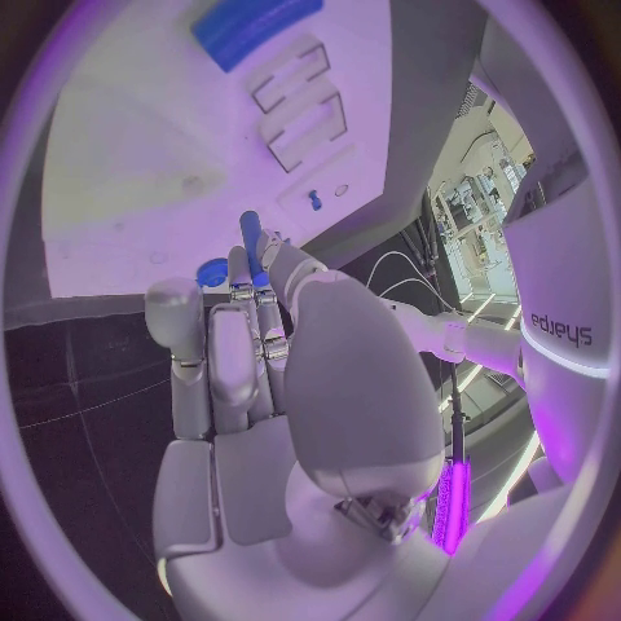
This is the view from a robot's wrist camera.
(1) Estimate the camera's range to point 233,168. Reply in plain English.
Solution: Point 233,168 is at a depth of 13.7 centimeters.
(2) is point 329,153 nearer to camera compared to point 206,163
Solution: no
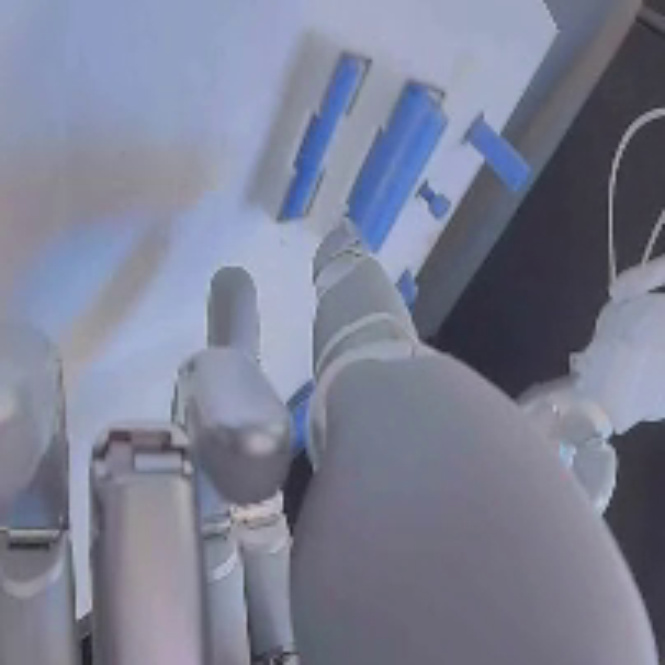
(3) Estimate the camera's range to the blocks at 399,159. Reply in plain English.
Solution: The blocks at 399,159 is at a depth of 17.1 centimeters.
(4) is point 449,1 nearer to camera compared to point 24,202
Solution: no
